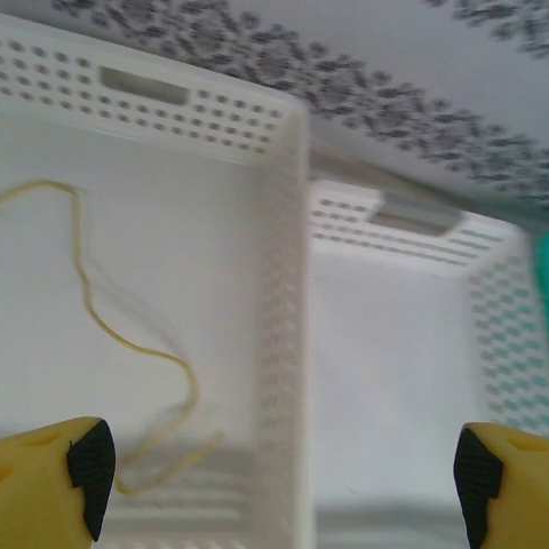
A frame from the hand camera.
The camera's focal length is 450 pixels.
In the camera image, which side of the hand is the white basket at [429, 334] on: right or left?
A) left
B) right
B)
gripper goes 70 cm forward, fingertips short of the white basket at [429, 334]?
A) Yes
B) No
B)
